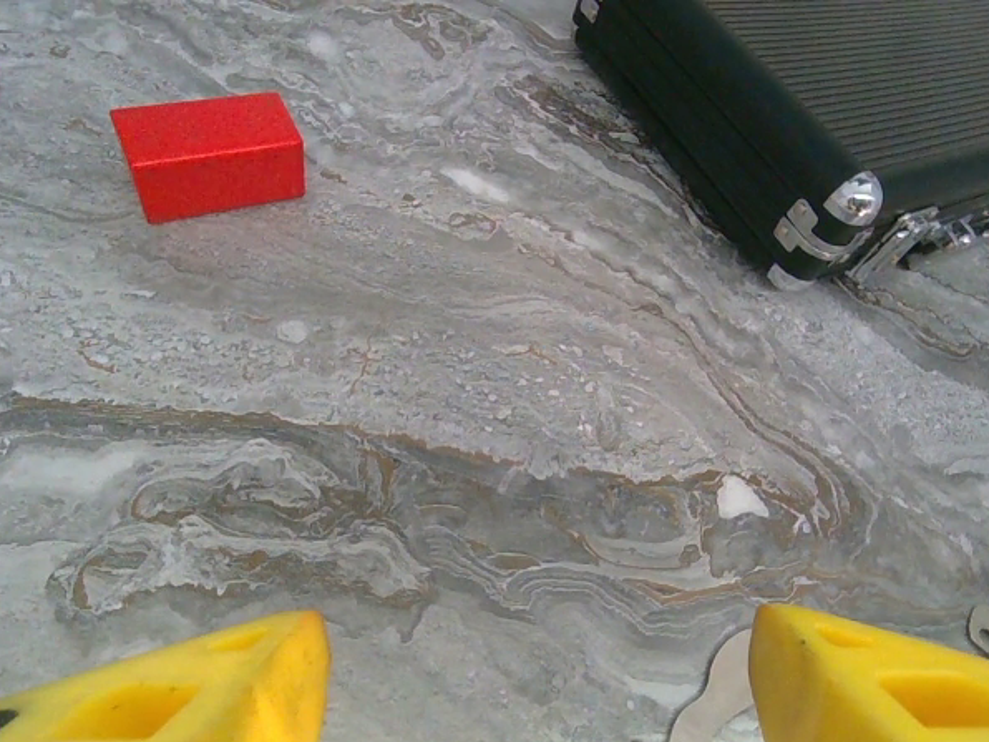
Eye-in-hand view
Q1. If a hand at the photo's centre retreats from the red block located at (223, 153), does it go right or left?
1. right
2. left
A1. 1

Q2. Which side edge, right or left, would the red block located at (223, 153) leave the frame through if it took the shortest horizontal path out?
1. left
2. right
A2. 1

